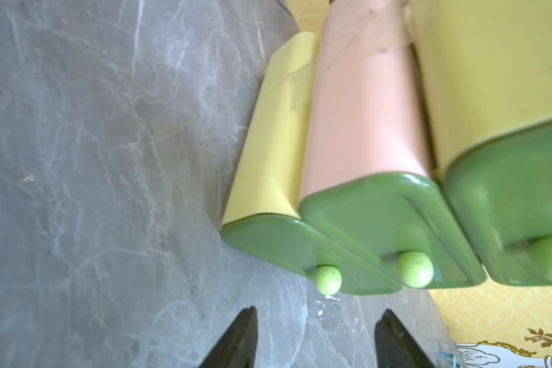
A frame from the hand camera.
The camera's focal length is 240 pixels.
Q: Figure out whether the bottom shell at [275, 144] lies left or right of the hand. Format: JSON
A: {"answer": "left"}
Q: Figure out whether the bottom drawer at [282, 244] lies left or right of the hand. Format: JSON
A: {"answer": "left"}
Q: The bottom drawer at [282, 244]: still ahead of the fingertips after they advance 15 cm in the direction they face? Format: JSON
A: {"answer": false}
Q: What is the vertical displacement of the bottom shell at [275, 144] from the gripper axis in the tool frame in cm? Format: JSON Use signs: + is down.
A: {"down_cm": -3.5}
